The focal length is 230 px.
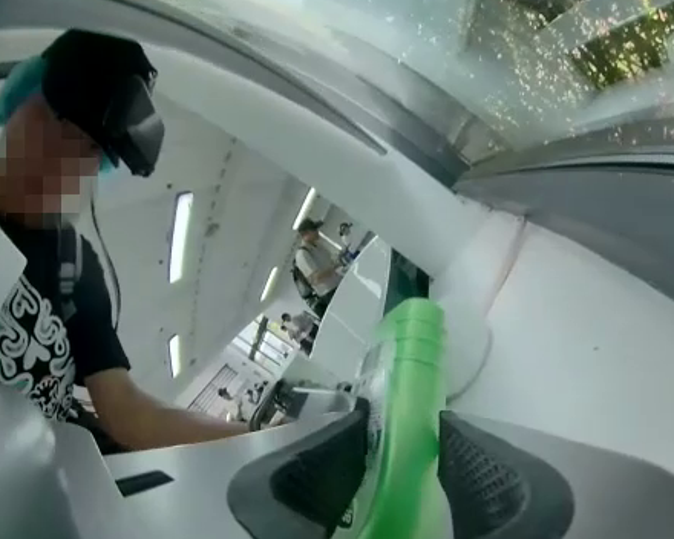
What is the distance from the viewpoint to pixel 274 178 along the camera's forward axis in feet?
14.066

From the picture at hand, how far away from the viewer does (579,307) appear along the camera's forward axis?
0.452ft

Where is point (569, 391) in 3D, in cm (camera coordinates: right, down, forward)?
(17.5, 9.4, 10.6)

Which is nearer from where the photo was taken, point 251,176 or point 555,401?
point 555,401

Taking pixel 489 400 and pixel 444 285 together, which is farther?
pixel 444 285

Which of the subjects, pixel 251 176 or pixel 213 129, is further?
pixel 251 176

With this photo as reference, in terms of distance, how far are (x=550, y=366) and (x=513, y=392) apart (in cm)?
4.6

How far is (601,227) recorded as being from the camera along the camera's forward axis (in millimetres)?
110

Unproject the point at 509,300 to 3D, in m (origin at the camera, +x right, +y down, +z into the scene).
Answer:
(0.232, 0.039, 0.255)

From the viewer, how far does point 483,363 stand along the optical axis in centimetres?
23.2

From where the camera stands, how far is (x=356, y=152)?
0.601 meters

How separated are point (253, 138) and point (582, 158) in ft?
2.641

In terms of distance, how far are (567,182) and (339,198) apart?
22.09 inches

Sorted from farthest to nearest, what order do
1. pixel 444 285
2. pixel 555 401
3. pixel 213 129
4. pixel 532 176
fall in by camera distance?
pixel 213 129 → pixel 444 285 → pixel 532 176 → pixel 555 401

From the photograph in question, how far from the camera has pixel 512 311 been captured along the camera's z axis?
237 millimetres

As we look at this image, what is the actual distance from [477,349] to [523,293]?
9.9 cm

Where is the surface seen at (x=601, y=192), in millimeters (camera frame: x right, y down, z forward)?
(231, -83, 122)

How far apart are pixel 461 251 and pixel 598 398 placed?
535mm

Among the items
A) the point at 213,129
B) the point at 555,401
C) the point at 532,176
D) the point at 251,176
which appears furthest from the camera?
the point at 251,176

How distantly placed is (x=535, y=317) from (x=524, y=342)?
3.2 cm

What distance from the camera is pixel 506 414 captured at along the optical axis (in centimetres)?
15.3

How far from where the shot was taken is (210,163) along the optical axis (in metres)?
2.920

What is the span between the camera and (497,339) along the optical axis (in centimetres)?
23.6
